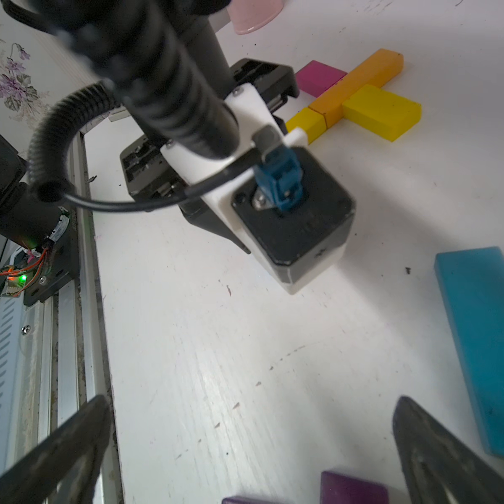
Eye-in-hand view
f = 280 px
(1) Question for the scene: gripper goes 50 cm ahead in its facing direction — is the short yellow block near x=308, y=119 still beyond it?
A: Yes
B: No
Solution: B
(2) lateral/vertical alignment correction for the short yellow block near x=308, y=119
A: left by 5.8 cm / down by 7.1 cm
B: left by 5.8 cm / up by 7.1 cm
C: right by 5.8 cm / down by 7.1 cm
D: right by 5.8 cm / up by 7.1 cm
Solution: D
